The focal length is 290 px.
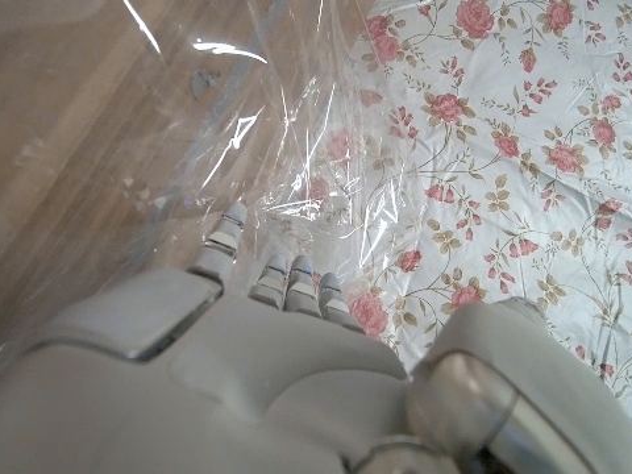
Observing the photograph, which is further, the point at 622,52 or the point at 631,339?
the point at 622,52

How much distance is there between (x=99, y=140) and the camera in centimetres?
14.0

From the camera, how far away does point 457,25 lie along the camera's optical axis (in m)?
0.569

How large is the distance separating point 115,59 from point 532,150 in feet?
2.070

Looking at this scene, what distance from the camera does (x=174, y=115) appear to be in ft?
0.582

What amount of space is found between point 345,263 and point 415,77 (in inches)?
13.87

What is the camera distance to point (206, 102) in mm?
201

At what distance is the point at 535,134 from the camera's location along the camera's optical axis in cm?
53.1

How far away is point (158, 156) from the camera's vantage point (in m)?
0.178

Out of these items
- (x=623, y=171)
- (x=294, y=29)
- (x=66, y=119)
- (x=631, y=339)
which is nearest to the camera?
(x=66, y=119)

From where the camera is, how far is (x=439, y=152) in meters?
0.519

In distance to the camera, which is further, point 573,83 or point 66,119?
point 573,83

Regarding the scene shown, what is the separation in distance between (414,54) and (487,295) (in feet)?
1.416

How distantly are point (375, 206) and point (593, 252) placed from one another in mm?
413

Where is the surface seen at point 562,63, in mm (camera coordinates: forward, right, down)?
(559, 492, -318)

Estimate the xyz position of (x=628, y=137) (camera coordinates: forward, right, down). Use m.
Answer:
(0.535, 0.611, -0.179)

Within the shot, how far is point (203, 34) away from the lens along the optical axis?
0.176m

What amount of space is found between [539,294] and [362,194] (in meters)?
0.346

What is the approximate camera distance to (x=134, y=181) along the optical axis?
0.552 ft

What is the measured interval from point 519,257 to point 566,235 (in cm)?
10.7

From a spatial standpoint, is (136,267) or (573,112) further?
(573,112)

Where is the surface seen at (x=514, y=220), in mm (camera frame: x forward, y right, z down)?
(510, 362, -27)

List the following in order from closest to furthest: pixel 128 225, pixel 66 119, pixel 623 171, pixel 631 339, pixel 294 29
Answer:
pixel 66 119 < pixel 128 225 < pixel 294 29 < pixel 631 339 < pixel 623 171
